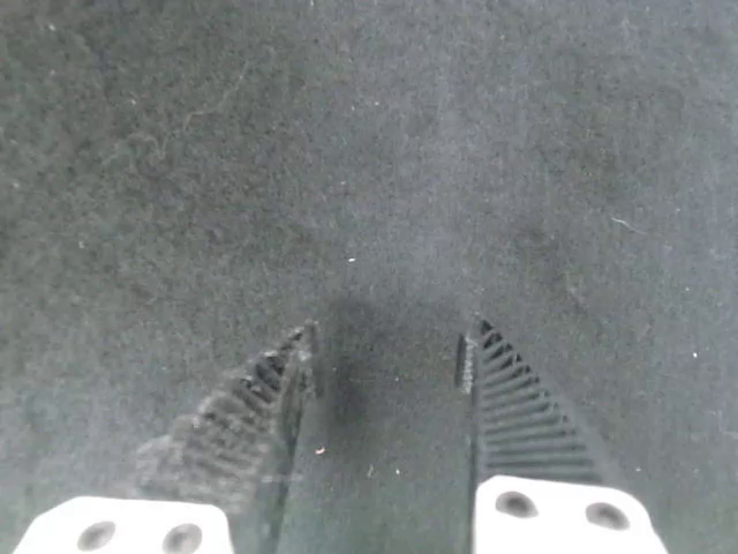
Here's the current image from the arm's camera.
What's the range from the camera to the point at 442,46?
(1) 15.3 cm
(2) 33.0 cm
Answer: (1) 15.3 cm
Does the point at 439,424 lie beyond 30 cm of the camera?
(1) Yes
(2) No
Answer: (2) No
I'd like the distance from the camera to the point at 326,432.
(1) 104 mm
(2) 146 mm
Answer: (2) 146 mm
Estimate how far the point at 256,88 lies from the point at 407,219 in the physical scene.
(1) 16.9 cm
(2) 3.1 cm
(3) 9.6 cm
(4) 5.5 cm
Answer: (4) 5.5 cm
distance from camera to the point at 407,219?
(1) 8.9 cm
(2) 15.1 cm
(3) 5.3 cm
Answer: (2) 15.1 cm
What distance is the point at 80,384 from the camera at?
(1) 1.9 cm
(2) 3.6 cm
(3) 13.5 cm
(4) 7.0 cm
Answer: (3) 13.5 cm
